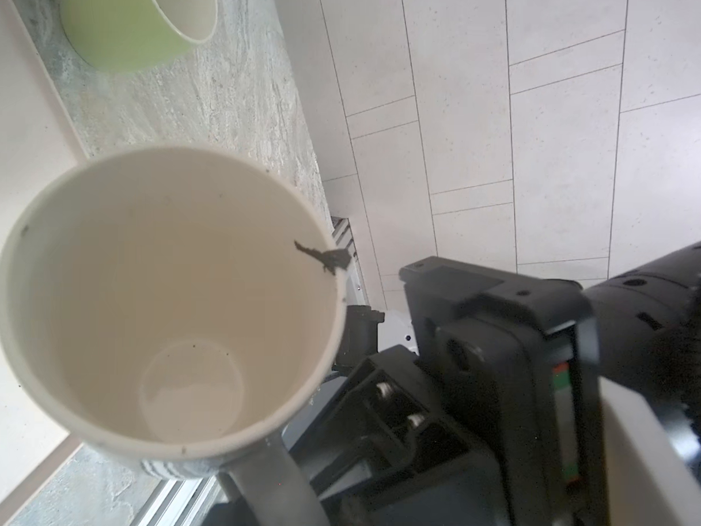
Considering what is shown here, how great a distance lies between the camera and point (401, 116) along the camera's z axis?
28.05 inches

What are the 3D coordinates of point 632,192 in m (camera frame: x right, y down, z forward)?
(0.419, -0.096, 0.689)

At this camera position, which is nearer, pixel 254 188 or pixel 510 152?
pixel 254 188

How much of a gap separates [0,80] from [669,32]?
2.431ft

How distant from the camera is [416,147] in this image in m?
0.729

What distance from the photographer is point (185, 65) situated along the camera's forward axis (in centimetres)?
41.4

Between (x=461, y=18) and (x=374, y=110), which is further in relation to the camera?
(x=374, y=110)

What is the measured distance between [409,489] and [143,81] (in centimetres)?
40.3

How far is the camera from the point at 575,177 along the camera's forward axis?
69.8 cm

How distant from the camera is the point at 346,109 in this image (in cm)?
72.8

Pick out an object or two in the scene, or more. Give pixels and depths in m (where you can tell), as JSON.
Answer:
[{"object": "pale green mug", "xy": [119, 10], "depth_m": 0.258}, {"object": "cream mug", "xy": [168, 302]}]

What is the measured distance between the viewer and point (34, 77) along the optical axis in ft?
0.846

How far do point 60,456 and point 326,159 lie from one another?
0.644m

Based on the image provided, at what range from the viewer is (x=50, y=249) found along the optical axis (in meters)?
0.087

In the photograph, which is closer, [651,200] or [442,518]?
[442,518]

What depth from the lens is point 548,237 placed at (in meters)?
0.749

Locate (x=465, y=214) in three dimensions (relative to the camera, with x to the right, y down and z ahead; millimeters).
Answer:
(200, -79, 765)

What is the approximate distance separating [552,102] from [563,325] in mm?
658
